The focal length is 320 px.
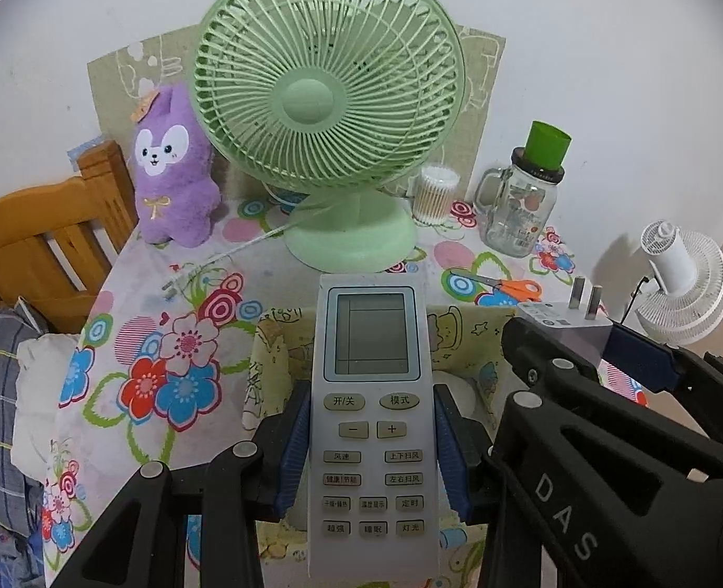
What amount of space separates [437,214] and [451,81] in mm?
258

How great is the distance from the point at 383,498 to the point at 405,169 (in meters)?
0.25

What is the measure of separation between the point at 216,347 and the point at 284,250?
15.3 centimetres

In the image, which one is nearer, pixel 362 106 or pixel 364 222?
pixel 362 106

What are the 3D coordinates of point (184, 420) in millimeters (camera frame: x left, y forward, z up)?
(162, 244, -113)

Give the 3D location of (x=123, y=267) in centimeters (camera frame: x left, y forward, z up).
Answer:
(33.7, 36.3, 4.2)

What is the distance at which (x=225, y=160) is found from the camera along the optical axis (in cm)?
42.1

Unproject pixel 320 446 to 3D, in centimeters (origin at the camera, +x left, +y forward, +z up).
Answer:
(1.4, 9.6, -4.9)

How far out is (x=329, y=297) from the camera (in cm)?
12.6

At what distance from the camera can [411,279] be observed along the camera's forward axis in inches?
5.10

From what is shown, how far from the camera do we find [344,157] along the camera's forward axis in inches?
9.04

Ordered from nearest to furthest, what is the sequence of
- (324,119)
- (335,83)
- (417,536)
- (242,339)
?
(417,536) < (335,83) < (324,119) < (242,339)

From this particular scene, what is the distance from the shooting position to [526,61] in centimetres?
32.4

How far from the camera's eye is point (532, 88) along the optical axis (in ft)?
1.17

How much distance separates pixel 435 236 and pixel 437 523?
0.39 metres

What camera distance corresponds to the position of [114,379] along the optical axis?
258 millimetres

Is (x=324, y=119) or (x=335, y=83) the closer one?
(x=335, y=83)

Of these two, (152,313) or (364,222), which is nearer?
(152,313)

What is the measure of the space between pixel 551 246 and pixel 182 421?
1.782 feet

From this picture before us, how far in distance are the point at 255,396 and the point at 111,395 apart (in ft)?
0.71

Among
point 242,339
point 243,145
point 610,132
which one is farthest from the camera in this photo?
point 610,132

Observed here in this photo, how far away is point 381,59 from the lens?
0.527ft

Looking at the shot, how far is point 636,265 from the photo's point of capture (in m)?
0.67
